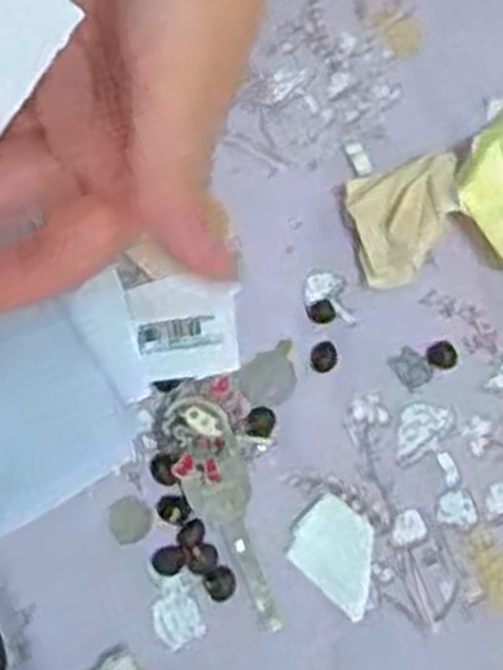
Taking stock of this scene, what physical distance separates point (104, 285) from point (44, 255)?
0.20 meters

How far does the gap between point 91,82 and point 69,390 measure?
0.21 metres

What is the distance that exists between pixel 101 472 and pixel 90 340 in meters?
0.06

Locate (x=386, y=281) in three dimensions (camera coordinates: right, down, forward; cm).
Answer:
(6.1, -2.4, 46.2)

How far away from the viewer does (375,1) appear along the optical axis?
1.713 ft

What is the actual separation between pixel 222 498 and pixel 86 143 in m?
0.21

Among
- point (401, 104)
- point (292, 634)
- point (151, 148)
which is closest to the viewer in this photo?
point (151, 148)

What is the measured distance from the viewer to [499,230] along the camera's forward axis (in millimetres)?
452

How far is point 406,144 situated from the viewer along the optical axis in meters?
0.49

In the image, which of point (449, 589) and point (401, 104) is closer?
point (449, 589)

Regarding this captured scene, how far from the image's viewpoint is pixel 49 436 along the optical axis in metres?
0.45

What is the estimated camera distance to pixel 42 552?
0.44 m

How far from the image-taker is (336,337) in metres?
0.46

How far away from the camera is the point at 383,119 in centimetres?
49.2

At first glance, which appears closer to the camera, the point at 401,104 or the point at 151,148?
the point at 151,148

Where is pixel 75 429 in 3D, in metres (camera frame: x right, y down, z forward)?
(-0.077, 0.041, 0.453)

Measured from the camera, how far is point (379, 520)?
44.3cm

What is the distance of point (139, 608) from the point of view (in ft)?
1.43

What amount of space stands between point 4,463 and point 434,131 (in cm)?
25.4

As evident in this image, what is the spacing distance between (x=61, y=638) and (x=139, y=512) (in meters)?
0.06

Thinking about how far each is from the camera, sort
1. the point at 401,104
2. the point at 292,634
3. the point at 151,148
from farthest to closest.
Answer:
the point at 401,104 > the point at 292,634 > the point at 151,148

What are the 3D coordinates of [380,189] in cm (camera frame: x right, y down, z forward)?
(6.0, -6.8, 47.0)
